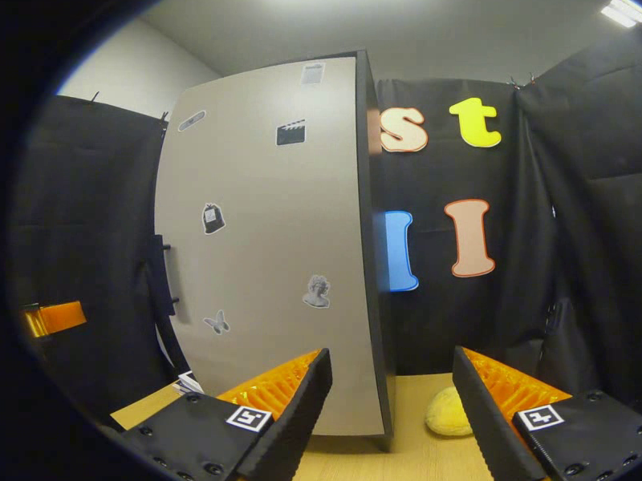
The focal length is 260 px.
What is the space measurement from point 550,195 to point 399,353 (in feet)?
2.816

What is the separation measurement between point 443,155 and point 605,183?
562mm

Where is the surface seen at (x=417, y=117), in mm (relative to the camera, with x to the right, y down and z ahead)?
(329, -531, 810)

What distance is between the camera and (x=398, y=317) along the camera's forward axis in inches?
32.12

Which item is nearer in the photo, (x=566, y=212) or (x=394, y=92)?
(x=566, y=212)

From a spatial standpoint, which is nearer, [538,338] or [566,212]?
[566,212]

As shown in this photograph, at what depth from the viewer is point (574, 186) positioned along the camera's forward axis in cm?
46.1

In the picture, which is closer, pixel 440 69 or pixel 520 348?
pixel 520 348

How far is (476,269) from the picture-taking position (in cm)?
74.5

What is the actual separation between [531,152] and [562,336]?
0.787 metres

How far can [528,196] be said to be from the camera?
67.6cm

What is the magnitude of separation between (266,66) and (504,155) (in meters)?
0.853

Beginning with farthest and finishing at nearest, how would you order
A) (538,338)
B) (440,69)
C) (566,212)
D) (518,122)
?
(440,69)
(518,122)
(538,338)
(566,212)

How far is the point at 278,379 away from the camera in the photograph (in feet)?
0.374

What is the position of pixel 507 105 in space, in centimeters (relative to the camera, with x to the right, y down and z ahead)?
(70.9, -65.9, 70.7)

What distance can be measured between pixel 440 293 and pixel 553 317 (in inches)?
17.73

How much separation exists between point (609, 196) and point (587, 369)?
0.620 m

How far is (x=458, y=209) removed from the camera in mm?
764

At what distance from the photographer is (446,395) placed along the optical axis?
1.513 feet

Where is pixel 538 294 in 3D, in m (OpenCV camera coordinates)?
(0.732, 0.219, 0.628)

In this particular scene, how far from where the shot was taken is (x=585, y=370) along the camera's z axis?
36.3cm

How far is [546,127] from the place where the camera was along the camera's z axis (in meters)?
0.546

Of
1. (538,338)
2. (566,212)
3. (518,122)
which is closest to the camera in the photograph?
(566,212)
